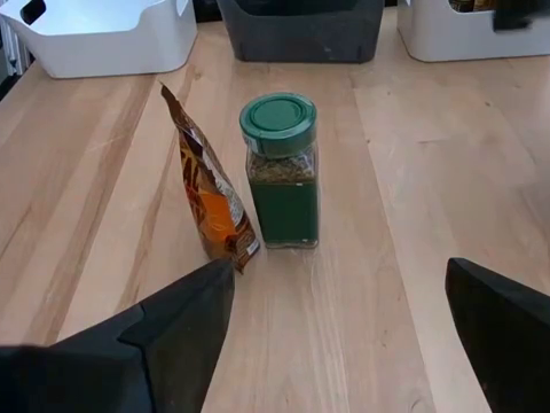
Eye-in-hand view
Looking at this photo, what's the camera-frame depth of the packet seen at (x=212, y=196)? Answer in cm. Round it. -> 21 cm
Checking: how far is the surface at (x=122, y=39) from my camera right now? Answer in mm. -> 442 mm
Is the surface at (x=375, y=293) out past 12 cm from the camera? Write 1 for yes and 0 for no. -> 1
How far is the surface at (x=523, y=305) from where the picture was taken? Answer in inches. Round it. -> 3 in
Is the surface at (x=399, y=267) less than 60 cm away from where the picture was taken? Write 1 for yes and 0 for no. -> 1
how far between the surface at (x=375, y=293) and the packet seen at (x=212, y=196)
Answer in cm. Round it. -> 13 cm
